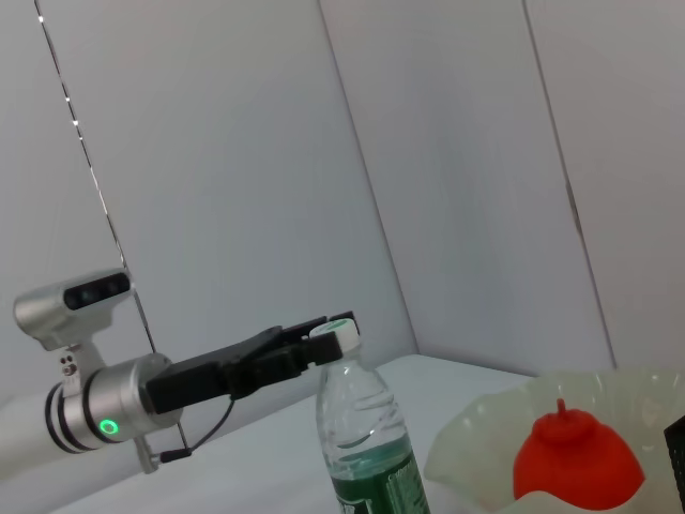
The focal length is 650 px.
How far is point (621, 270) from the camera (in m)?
0.59
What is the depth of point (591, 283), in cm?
62.5
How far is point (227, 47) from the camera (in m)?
0.88
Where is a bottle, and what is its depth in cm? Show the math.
Location: (369, 459)
Edges: (319, 435), (399, 411)
Size in pixels = √((399 - 319)² + (435 - 411)²) = 84 px
Actual size ≈ 5.8 cm
Depth = focal length · actual size / size in pixels = 650 · 5.8 / 84 = 44.9 cm
